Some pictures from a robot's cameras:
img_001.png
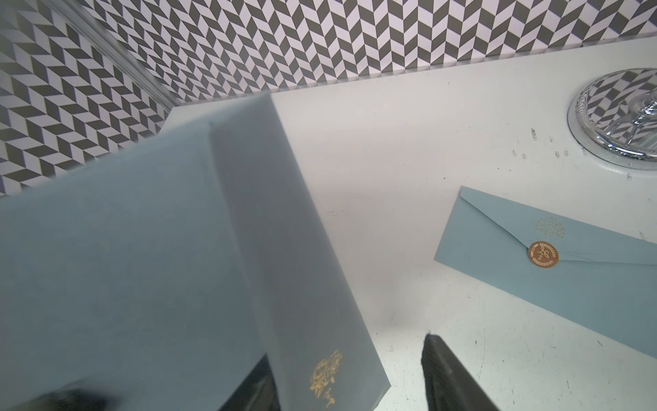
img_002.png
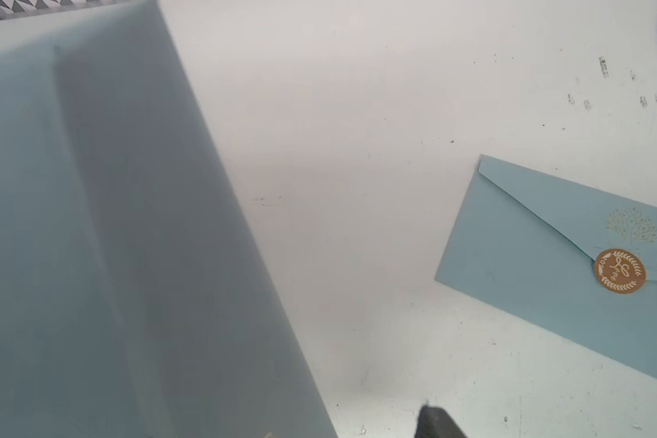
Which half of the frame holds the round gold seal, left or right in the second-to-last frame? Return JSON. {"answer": "right"}
